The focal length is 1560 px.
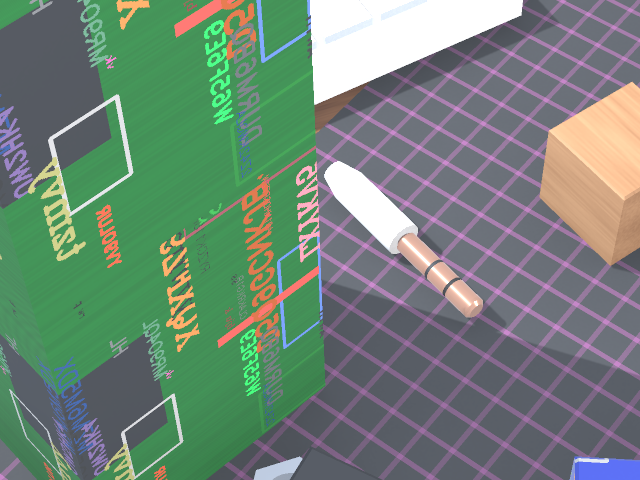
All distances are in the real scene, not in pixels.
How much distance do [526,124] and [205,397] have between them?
14.7 cm

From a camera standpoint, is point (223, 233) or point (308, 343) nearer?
point (223, 233)

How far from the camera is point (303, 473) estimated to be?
29.0 centimetres

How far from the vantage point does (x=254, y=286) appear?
13.61 inches

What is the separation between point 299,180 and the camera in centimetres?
33.1

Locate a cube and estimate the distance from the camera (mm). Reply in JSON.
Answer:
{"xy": [598, 173], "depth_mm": 407}

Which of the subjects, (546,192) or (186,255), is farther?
(546,192)

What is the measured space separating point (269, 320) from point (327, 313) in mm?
59

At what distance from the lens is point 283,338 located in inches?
14.59

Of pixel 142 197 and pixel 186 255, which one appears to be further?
pixel 186 255

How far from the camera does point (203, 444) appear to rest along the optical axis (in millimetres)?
375

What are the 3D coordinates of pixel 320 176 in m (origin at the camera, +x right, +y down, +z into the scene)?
(0.000, -0.018, 0.446)

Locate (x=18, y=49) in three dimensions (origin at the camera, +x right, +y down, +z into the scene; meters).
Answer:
(-0.048, -0.030, 0.247)

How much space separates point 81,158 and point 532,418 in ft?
0.545

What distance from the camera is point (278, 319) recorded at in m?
0.363

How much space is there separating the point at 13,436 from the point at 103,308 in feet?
0.281

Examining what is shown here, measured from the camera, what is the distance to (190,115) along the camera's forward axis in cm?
29.0

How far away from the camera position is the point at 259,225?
1.087 ft
